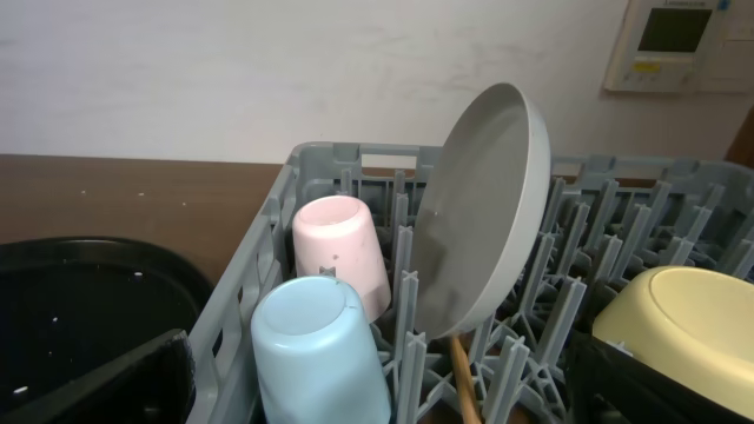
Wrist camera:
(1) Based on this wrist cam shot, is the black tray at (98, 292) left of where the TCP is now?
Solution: Yes
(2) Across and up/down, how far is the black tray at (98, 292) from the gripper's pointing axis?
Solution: 25.2 cm left, then 14.0 cm down.
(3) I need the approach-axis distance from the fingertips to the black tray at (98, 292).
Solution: 20.9 cm forward.
